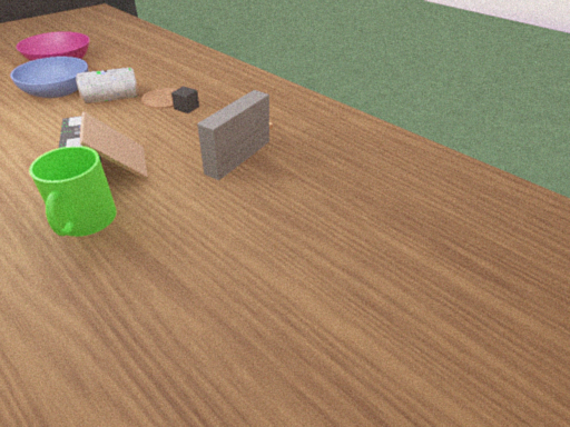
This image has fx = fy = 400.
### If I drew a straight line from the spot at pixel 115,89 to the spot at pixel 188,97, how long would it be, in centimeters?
17.4 centimetres

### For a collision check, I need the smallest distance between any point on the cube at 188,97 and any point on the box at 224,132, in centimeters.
18.2 centimetres

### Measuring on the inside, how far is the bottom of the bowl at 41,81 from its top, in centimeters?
4.2 centimetres

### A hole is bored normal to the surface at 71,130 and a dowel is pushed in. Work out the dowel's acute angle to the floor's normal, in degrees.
0 degrees

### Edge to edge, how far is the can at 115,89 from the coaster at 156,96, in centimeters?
0.9 centimetres

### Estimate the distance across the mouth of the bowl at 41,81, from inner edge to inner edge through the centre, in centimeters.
15.8 centimetres

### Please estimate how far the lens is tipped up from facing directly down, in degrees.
48 degrees

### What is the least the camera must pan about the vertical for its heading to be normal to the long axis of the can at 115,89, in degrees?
21 degrees

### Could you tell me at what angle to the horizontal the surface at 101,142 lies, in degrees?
46 degrees

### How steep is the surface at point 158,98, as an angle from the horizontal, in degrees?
0 degrees

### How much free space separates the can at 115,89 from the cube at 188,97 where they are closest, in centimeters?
9.6 centimetres

